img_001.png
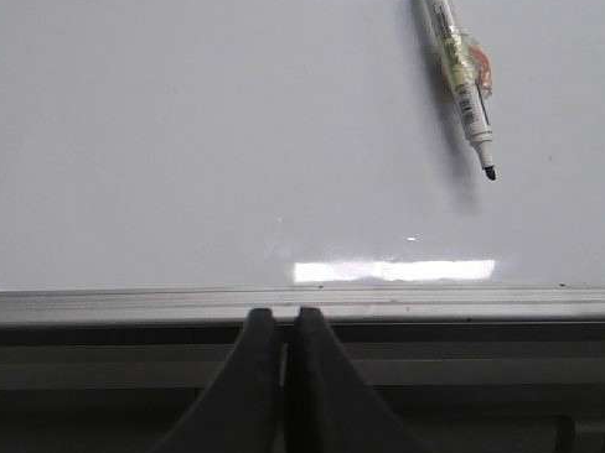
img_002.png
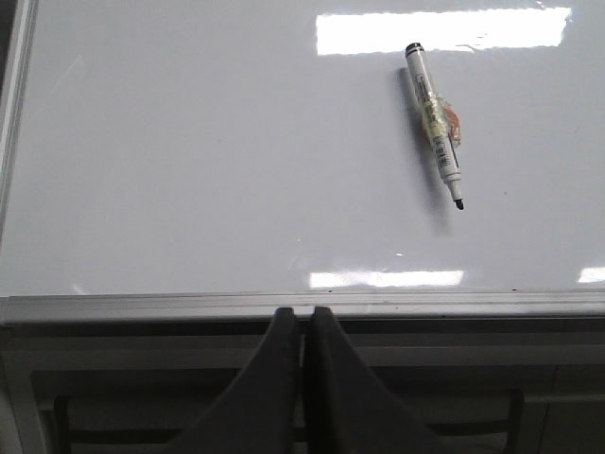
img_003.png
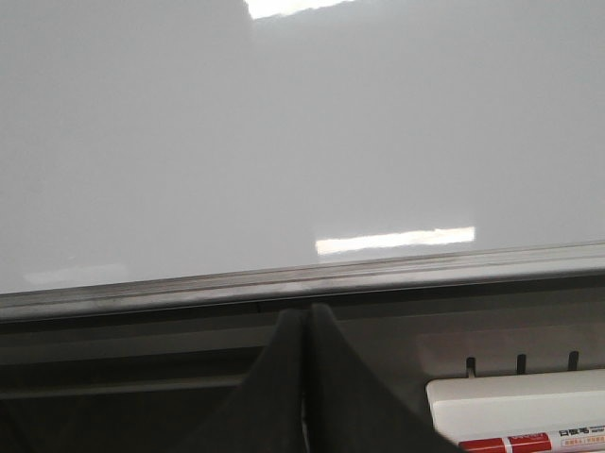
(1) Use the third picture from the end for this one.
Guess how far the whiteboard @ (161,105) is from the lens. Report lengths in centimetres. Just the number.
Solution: 35.7
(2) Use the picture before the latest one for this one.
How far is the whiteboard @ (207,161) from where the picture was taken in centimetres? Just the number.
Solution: 36.2
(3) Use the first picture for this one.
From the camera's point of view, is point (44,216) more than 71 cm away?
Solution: No.
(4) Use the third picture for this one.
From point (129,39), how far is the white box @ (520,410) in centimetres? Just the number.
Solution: 40.2
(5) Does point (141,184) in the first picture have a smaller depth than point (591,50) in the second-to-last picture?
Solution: Yes.
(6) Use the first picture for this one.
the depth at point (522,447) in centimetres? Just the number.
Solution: 43.1
